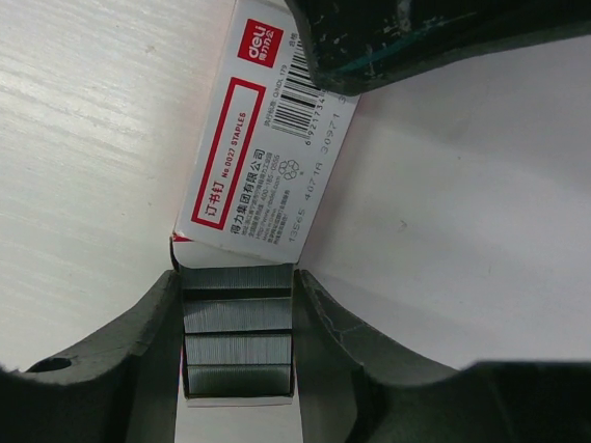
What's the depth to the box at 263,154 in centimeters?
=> 12.6 centimetres
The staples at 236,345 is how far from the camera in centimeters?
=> 14.6 centimetres
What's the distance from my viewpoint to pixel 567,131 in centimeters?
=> 14.9 centimetres
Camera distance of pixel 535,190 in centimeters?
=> 15.5 centimetres
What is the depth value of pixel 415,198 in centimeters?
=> 15.0 centimetres
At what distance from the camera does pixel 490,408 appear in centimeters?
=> 3.5 centimetres
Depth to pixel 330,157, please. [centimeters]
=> 13.0 centimetres
